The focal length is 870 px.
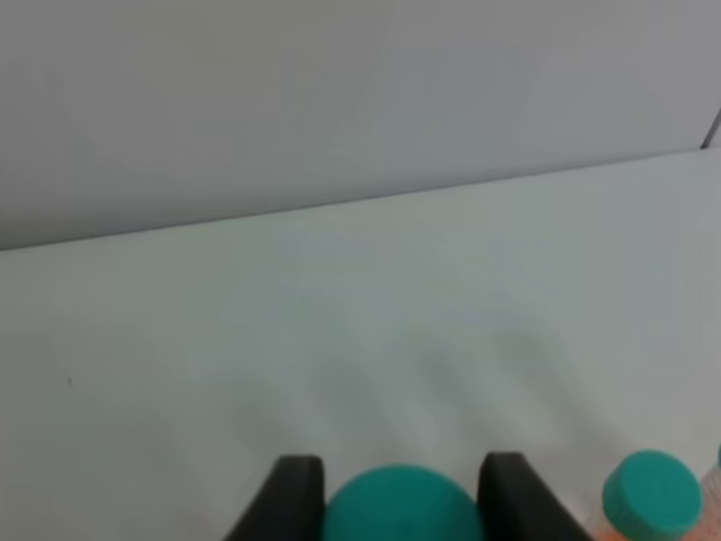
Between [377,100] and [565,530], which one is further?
[377,100]

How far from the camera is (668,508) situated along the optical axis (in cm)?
19.1

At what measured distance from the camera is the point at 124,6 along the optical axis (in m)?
0.307

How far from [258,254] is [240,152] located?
0.145ft

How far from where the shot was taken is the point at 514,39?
0.370 metres

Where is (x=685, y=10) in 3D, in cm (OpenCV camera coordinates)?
(14.2, -11.3, 38.6)

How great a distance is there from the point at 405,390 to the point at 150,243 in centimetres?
12.4

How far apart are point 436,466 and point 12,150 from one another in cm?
20.0

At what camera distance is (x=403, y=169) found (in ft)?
1.358

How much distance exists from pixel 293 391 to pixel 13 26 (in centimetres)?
15.8

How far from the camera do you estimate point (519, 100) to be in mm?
400

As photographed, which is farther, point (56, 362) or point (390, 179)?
point (390, 179)

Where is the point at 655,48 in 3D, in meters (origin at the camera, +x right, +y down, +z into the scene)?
(0.133, -0.100, 0.399)

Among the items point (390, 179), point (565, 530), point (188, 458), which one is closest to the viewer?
point (565, 530)

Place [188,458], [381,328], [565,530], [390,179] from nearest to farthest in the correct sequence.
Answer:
[565,530]
[188,458]
[381,328]
[390,179]

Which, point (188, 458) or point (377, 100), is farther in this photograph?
point (377, 100)

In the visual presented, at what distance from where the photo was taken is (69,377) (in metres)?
0.318

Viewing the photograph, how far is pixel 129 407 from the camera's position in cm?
31.4

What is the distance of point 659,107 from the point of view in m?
0.431

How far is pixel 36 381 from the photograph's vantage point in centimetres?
31.5

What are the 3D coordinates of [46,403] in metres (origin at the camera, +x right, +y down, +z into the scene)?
(-0.110, 0.047, 0.310)

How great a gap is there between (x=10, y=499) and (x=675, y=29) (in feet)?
1.080

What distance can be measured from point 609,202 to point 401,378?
155 millimetres
